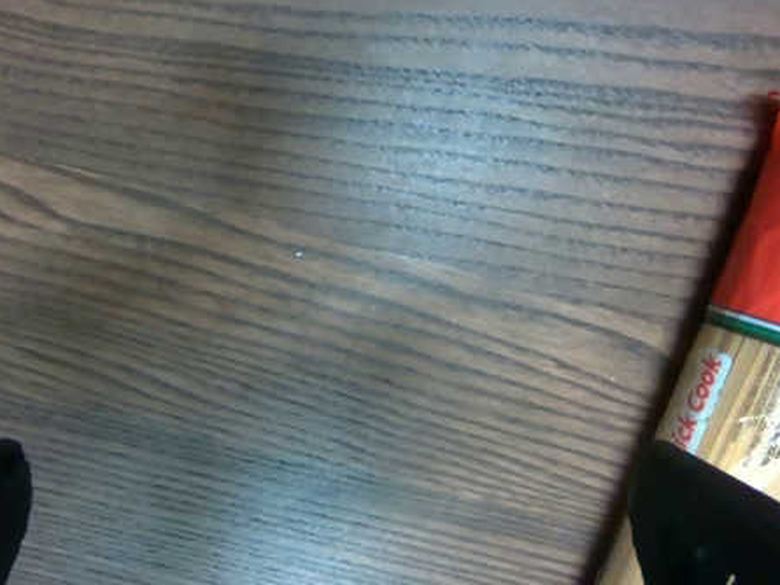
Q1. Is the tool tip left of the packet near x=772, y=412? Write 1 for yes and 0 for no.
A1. 1

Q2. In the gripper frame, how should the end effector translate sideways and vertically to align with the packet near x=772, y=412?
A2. Right by 133 millimetres, down by 38 millimetres.

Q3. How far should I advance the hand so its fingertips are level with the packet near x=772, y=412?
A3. 60 millimetres.

